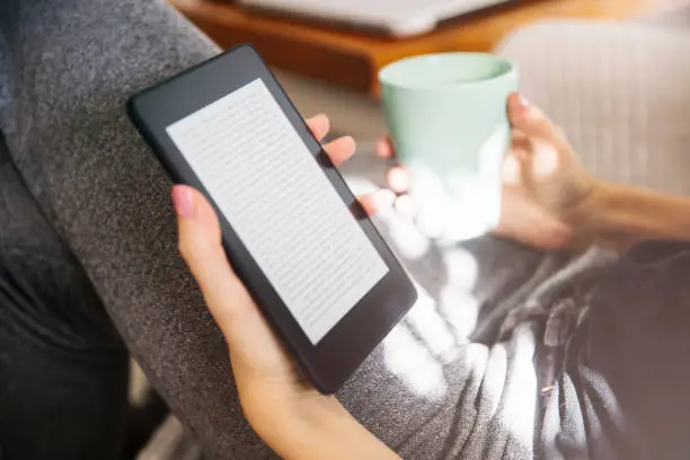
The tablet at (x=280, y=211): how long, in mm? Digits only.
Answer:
160
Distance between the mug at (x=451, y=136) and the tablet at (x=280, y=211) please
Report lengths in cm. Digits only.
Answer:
12
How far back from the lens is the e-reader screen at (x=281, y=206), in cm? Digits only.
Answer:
56
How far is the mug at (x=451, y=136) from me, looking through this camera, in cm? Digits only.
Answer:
62
